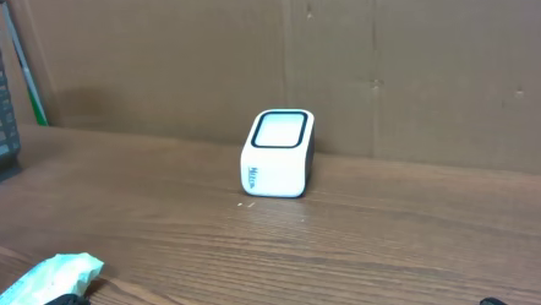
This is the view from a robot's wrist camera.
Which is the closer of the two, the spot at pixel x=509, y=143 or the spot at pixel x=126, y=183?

The spot at pixel x=509, y=143

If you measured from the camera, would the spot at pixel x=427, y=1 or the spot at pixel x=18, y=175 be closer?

The spot at pixel x=427, y=1

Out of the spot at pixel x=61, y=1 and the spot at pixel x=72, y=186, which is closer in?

The spot at pixel x=72, y=186

